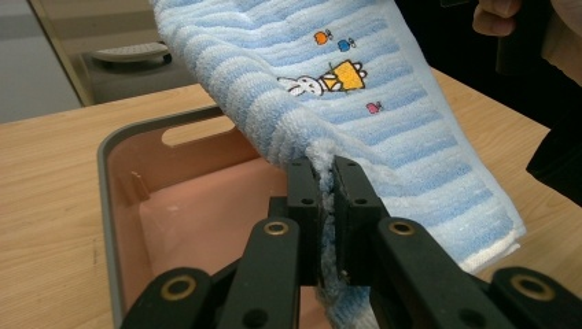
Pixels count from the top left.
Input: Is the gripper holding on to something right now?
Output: Yes, it is.
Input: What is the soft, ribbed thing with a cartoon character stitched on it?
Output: A towel
Input: Need depth of the smooth matt plastic tub near (x=124, y=178) from the camera. Tell me briefly.
Output: Roughly 11.5 inches.
Input: What's the depth to the spot at (x=2, y=209)? Tell me briefly.
Output: I'd estimate 12.4 inches.
Input: Compute the norm of the vector from the spot at (x=28, y=104) to the smooth matt plastic tub near (x=124, y=178). Tell me briefly.
Output: It's about 49.1 inches.
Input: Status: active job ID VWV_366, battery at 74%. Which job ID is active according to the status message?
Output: VWV_366
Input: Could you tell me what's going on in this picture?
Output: A black gripper is pinching a striped blue and white towel and lifting it beside a pinkish plastic bin with a grey rim. The bin sits on a light wooden table, and part of someone's hand shows in the upper right corner.
